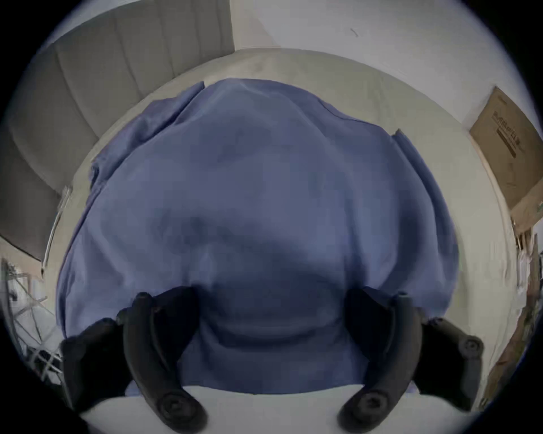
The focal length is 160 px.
Depth estimate for point (198,216), please.
The camera is 103 mm from point (198,216).
Can you estimate how far point (170,92) is from point (372,119)?
It comes to 365 mm.
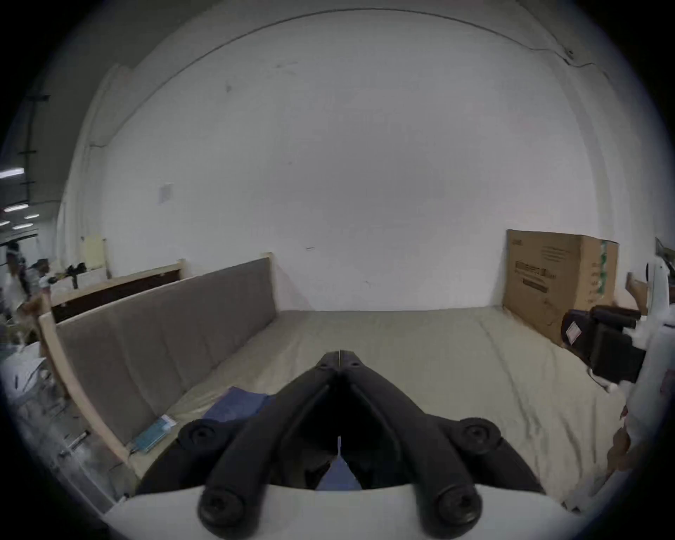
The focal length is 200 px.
Depth estimate for point (435,121), please.
The camera is 896 mm from point (435,121).
Can you estimate how far point (296,303) is from point (435,121)?
It comes to 1452 mm.
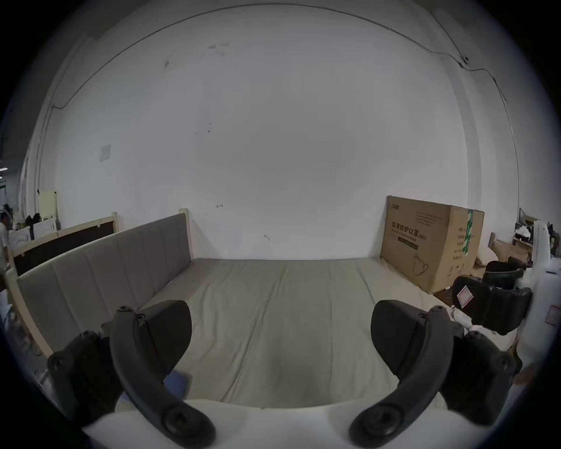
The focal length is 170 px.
Depth estimate for point (196,122), please.
The camera is 962 mm from point (196,122).
Can you estimate how far point (202,90) is from point (201,221)?
It comes to 1024 mm.
